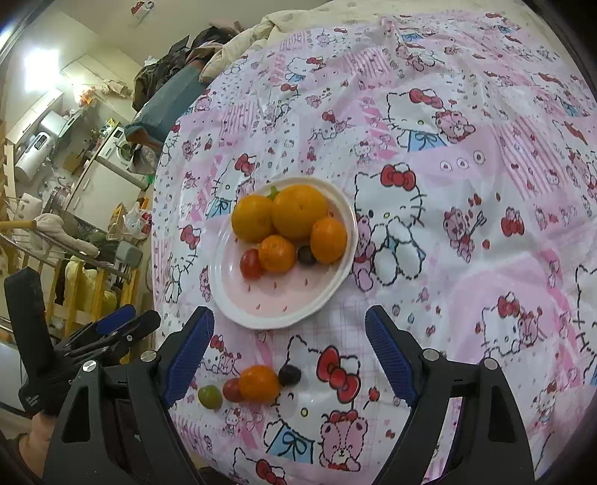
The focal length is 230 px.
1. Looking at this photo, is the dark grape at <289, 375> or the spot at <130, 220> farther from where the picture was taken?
The spot at <130, 220>.
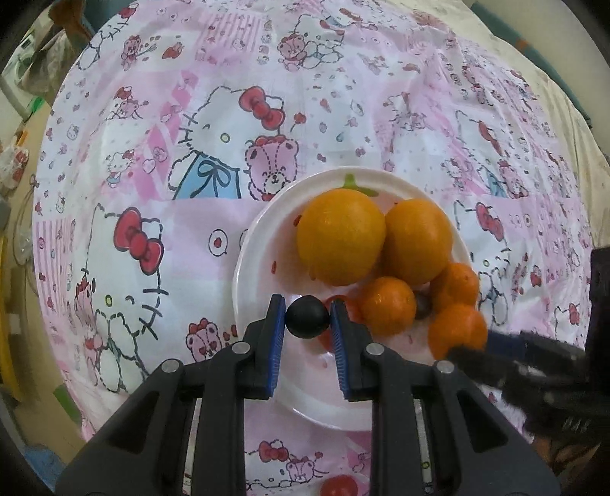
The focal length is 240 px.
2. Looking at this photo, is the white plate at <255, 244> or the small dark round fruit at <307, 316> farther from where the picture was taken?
The white plate.
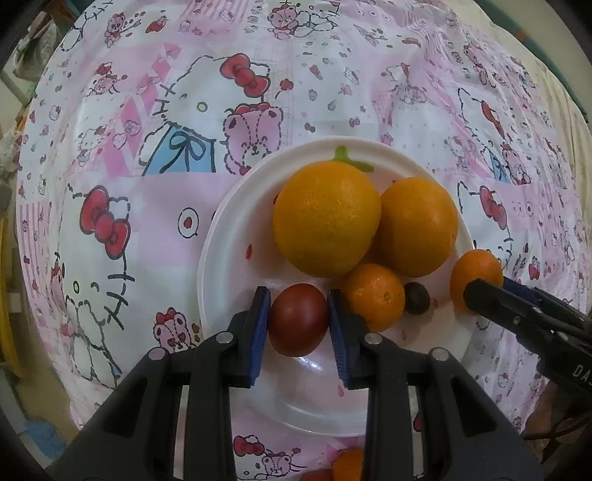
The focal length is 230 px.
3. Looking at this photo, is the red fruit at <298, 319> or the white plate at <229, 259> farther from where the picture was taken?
The white plate.
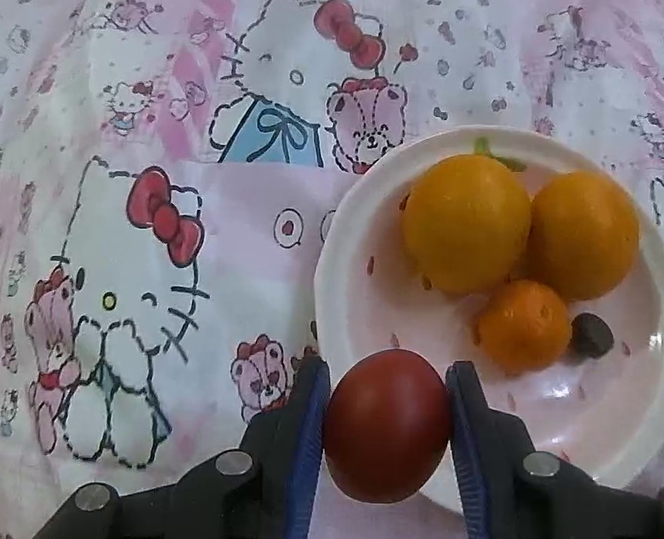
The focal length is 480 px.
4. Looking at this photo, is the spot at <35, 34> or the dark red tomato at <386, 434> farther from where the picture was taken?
The spot at <35, 34>.
